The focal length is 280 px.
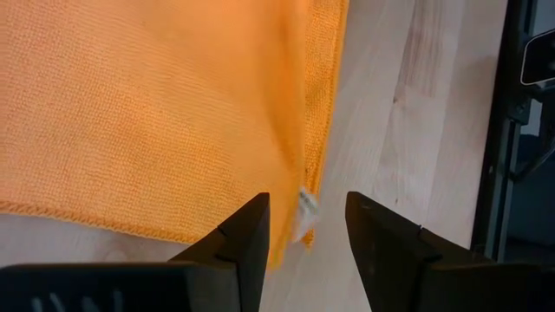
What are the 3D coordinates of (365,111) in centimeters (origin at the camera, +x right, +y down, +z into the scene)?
(5.8, -3.2, 18.9)

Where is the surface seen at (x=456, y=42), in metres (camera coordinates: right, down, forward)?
(0.143, -0.094, 0.225)

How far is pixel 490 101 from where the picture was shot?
232mm

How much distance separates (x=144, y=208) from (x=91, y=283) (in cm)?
11.2

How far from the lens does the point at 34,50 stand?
133 millimetres

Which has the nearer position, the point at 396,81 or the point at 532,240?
the point at 396,81

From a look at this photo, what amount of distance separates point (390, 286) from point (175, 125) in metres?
0.12

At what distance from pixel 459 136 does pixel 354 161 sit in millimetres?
99

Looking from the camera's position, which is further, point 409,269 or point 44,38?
point 44,38

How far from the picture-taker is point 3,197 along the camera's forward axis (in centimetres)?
12.4

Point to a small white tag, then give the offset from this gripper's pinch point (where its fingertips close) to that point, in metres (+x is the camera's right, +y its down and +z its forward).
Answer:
(303, 208), offset (0.003, 0.010, 0.054)

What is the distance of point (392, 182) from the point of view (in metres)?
0.19

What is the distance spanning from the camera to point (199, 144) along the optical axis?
0.15m

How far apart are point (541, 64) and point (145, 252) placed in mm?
299

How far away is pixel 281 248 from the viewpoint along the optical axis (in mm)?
158

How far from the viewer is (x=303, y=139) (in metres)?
0.17

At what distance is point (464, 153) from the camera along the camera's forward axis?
0.22 meters
